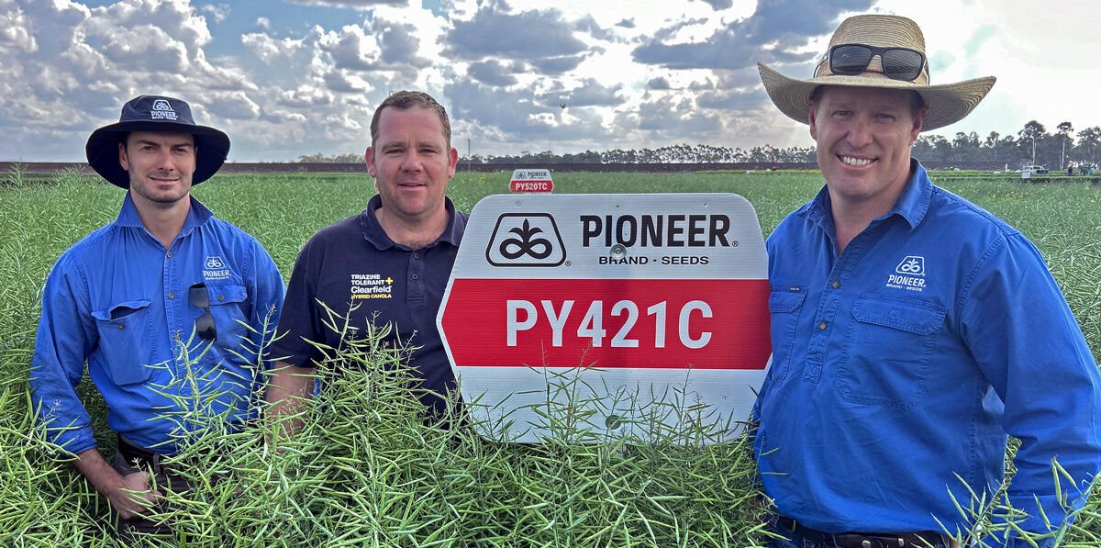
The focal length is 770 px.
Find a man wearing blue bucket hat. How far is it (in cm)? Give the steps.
Location: (153, 310)
Endpoints: (127, 535), (176, 99)
Span in the image = √((176 - 127)² + (535 - 99)²) = 439 px
True span ≈ 94.8 cm
Depth = focal length · true span / span in the image = 770 · 94.8 / 439 = 166.3 cm
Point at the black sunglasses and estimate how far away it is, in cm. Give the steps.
Location: (887, 59)
Endpoints: (829, 56), (924, 64)
Span in the image = √((924 - 829)² + (64 - 56)²) = 95 px
True span ≈ 15.6 cm
Depth = focal length · true span / span in the image = 770 · 15.6 / 95 = 126.4 cm
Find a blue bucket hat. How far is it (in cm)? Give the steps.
Location: (158, 122)
Endpoints: (88, 139), (227, 136)
Span in the image = √((227 - 88)² + (139 - 136)²) = 139 px
True span ≈ 34.0 cm
Depth = focal length · true span / span in the image = 770 · 34.0 / 139 = 188.3 cm
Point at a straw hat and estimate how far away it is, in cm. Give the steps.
Location: (874, 77)
Endpoints: (758, 66), (993, 82)
Span in the image = √((993 - 758)² + (82 - 66)²) = 236 px
True span ≈ 40.4 cm
Depth = focal length · true span / span in the image = 770 · 40.4 / 236 = 131.8 cm
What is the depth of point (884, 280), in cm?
119.3
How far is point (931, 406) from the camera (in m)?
1.16
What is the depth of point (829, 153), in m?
1.27
